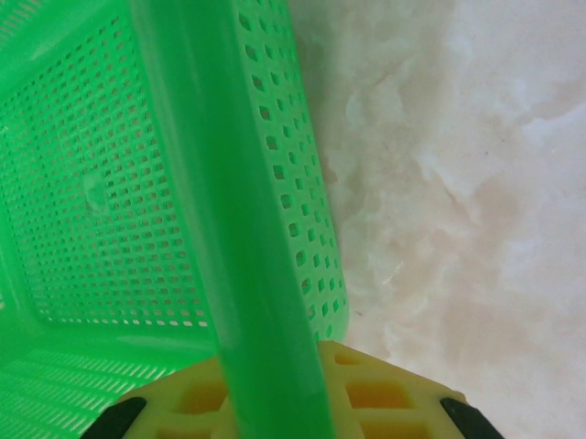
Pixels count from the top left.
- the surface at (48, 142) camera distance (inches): 10.5
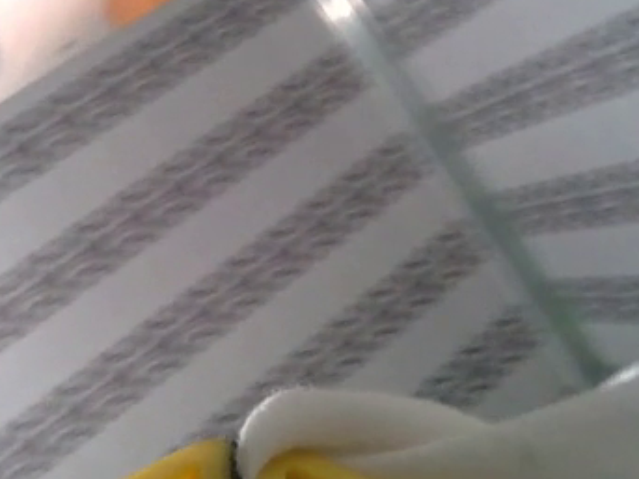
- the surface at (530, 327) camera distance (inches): 39.2
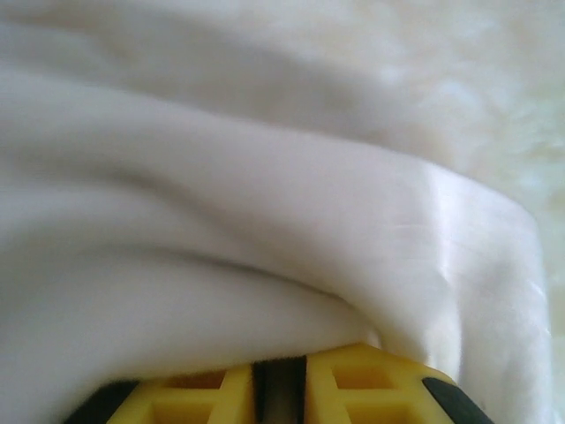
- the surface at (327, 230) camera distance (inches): 3.6
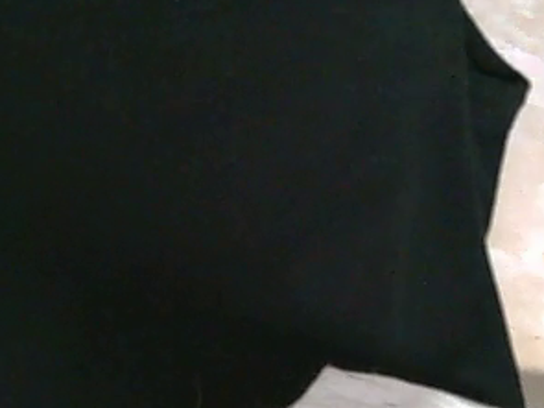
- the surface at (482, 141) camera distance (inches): 13.3
